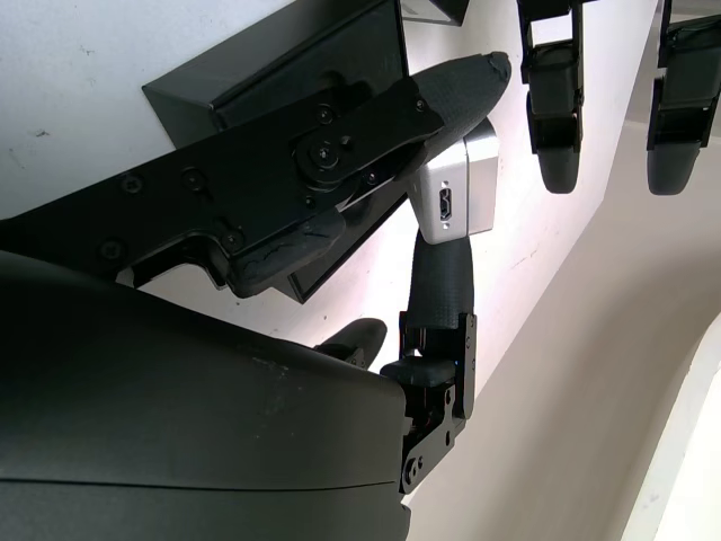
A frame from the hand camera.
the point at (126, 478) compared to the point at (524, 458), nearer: the point at (126, 478)
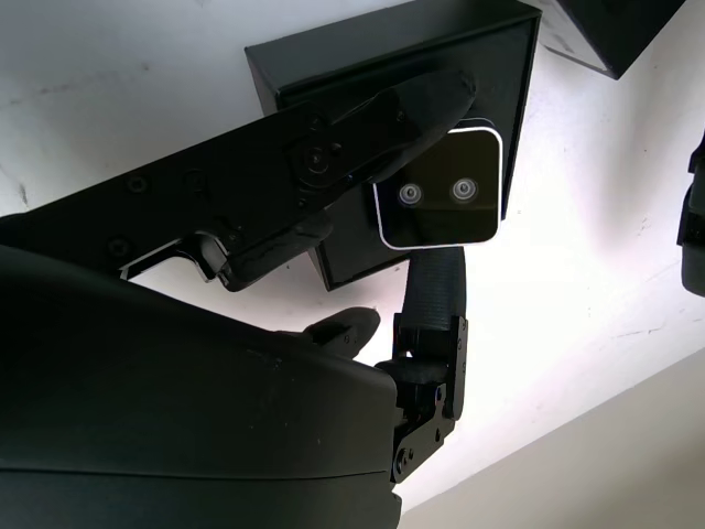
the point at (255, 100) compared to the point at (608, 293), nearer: the point at (255, 100)
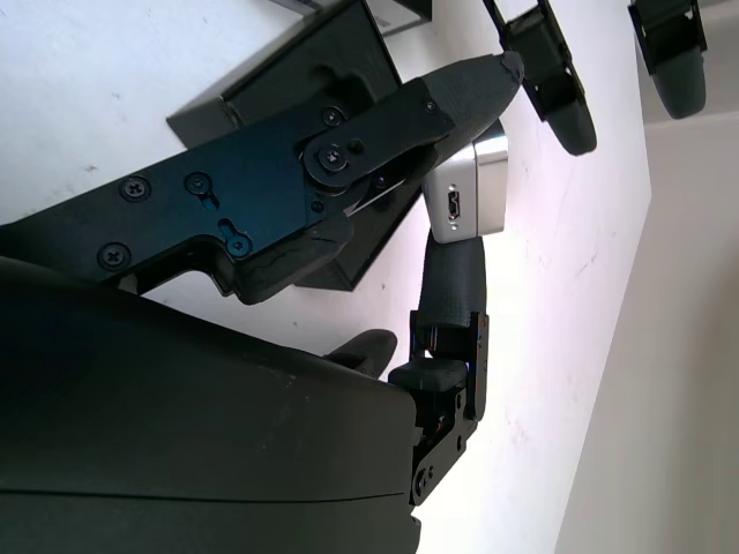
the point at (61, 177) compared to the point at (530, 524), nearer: the point at (61, 177)
